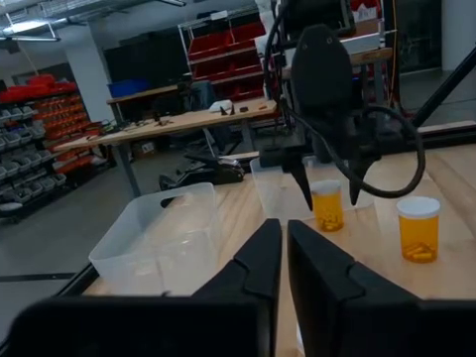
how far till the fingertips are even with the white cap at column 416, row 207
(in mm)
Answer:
234
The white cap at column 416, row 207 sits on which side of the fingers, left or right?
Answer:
right
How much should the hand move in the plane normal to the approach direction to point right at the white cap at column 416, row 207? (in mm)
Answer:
right: 168, then down: 96
